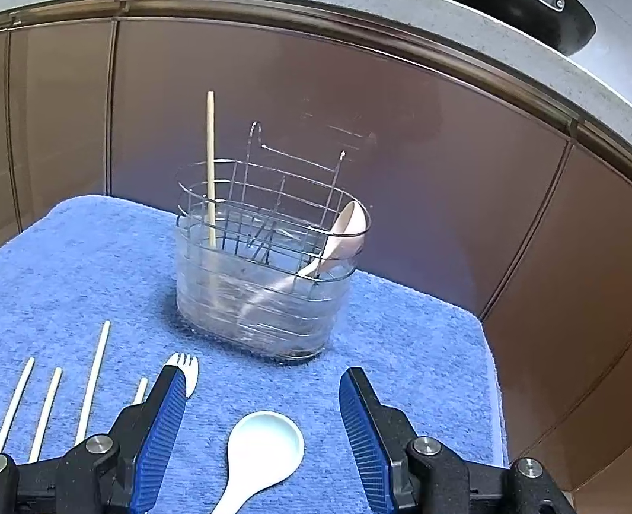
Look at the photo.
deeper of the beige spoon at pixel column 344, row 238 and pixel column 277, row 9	pixel column 277, row 9
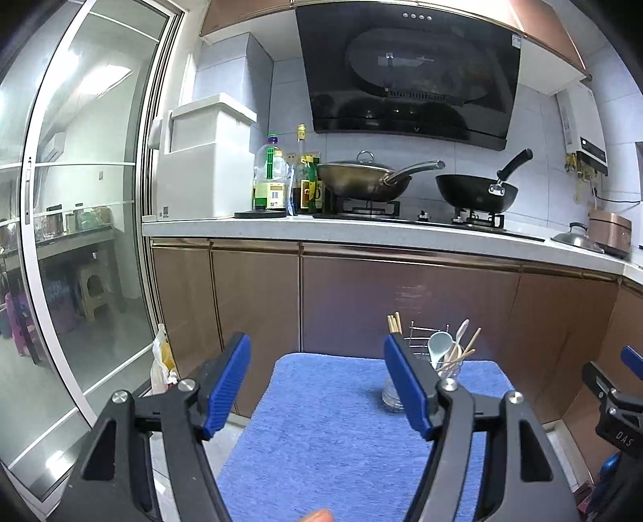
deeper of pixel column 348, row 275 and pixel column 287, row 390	pixel column 348, row 275
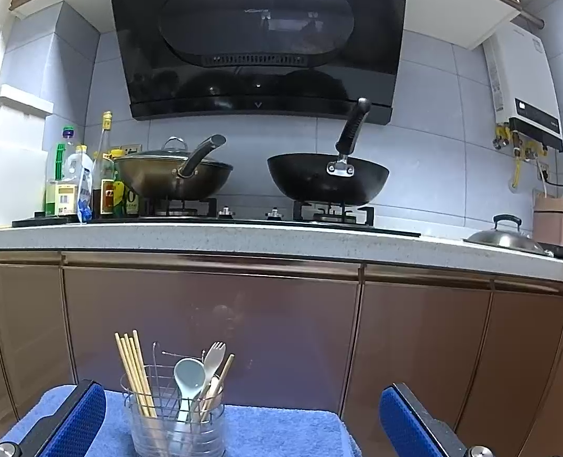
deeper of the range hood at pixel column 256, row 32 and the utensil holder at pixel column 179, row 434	the range hood
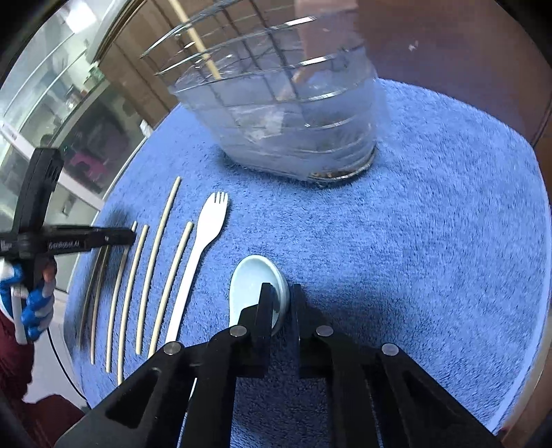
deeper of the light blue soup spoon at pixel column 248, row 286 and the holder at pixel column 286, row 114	the light blue soup spoon
